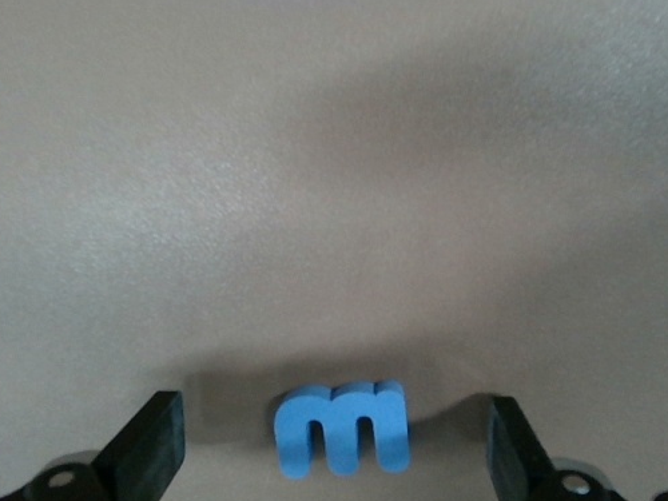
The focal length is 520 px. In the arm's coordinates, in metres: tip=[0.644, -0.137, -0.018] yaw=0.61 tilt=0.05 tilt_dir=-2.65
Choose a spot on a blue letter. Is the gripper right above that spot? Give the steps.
Blue letter: pixel (340, 409)
Where the gripper would land: (336, 420)
Error right in the image: about 0.003 m
Error up in the image: about 0.014 m
Image right, in the arm's axes = (cos(yaw), sin(yaw)) = (cos(0.61), sin(0.61)) = (0.820, 0.573)
Image up, in the arm's axes = (-sin(yaw), cos(yaw)) = (-0.573, 0.820)
Move = error right * image right + error up * image up = 0.003 * (0.820, 0.573) + 0.014 * (-0.573, 0.820) = (-0.006, 0.013) m
Goal = tip + move = (0.644, -0.137) + (-0.006, 0.013) = (0.638, -0.124) m
Distance to move = sqrt((-0.006)^2 + 0.013^2) = 0.014 m
Lined up (within 0.02 m)? 0.014 < 0.02, so yes
